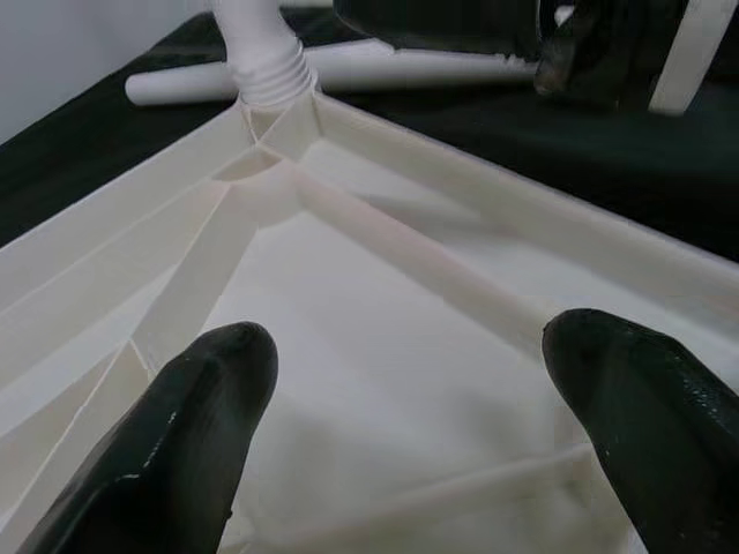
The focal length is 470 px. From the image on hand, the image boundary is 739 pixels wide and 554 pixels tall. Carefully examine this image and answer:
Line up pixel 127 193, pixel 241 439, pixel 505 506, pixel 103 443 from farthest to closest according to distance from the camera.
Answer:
1. pixel 127 193
2. pixel 505 506
3. pixel 241 439
4. pixel 103 443

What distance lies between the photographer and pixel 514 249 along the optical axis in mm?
208

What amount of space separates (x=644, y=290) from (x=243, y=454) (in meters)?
0.164

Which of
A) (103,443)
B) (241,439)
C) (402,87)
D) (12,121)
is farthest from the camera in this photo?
(12,121)

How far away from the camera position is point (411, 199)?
245 mm

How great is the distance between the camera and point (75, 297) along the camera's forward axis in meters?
0.225

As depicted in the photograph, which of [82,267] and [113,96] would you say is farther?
[113,96]

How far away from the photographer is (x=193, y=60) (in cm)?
46.2

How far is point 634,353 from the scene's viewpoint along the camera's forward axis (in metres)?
0.075

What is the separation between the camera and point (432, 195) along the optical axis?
24.4 cm

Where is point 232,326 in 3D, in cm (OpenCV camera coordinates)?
(-2.9, 1.0, 9.6)

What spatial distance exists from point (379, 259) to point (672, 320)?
121 millimetres

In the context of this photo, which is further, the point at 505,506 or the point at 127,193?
the point at 127,193

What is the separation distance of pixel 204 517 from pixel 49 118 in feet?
1.680

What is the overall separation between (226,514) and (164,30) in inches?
21.63

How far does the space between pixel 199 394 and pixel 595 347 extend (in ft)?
0.221

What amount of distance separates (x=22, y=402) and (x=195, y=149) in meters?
0.148

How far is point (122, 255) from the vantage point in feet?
0.782

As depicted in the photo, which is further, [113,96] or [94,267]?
[113,96]

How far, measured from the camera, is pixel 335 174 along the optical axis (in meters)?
0.271

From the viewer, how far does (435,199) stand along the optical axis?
0.241 m

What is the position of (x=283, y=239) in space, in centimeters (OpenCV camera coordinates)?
(-4.8, -1.9, 24.8)

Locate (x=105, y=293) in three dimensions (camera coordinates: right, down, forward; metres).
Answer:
(-0.133, 0.009, 0.231)
